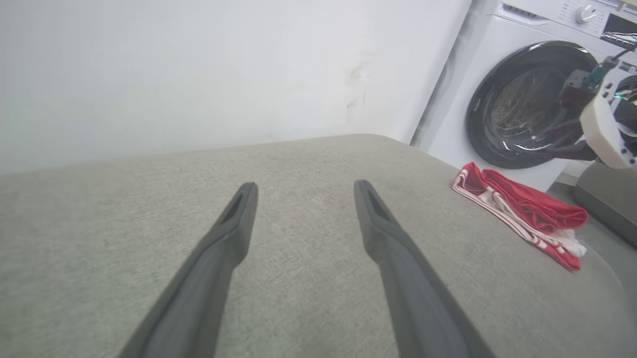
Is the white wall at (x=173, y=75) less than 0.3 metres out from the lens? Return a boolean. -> false
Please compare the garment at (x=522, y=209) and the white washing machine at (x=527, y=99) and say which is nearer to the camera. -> The closer one is the garment.
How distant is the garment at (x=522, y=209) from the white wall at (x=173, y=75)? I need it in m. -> Just about 0.595 metres.
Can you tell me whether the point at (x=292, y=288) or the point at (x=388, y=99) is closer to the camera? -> The point at (x=292, y=288) sits closer.
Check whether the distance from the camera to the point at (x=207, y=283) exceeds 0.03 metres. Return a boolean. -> true
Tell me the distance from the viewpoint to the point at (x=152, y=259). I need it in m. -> 0.167 metres or so.
